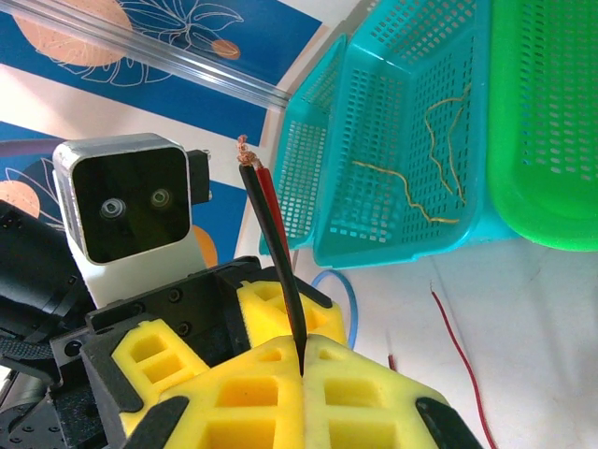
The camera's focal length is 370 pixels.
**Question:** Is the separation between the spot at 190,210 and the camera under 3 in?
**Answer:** nope

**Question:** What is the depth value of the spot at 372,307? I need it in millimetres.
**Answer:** 508 mm

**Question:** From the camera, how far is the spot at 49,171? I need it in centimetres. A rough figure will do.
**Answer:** 70 cm

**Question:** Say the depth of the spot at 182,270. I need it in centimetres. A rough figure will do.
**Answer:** 17 cm

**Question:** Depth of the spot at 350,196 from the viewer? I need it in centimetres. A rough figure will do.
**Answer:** 50 cm

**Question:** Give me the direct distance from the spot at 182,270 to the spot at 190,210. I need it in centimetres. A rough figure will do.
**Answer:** 3 cm

